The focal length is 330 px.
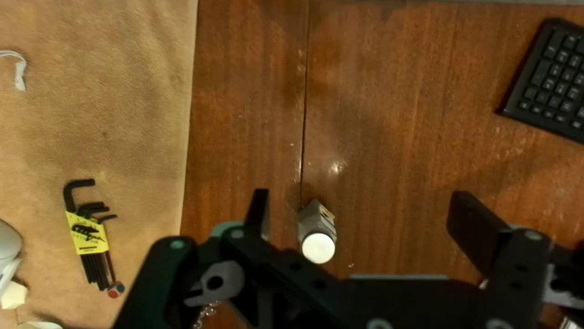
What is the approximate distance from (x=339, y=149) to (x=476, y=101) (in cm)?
20.6

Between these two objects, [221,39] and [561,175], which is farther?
[561,175]

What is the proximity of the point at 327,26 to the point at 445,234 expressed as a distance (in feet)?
1.224

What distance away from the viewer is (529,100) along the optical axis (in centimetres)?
47.0

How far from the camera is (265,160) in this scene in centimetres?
50.9

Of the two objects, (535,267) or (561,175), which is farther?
(561,175)

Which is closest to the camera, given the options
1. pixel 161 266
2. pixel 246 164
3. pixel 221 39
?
pixel 161 266

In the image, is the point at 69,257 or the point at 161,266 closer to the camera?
the point at 161,266

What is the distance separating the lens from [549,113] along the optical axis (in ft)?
1.547

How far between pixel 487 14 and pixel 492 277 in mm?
474

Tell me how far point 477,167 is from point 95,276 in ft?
2.092

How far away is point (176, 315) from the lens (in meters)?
0.083

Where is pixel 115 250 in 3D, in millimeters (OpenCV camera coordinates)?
(-296, 140, 554)

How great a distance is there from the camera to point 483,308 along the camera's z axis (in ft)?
0.243

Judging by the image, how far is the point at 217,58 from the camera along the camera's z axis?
1.525ft

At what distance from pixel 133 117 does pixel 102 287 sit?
0.300 meters

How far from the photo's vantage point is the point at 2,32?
1.479 feet

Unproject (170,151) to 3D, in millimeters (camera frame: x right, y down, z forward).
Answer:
(-187, -22, 503)

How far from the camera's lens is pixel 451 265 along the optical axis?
0.563 m

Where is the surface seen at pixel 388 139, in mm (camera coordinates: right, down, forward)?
(140, -40, 499)

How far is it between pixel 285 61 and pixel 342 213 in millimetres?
248

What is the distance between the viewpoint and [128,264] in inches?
22.13

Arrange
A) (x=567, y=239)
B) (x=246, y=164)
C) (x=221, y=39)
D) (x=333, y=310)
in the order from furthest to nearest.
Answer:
(x=567, y=239)
(x=246, y=164)
(x=221, y=39)
(x=333, y=310)
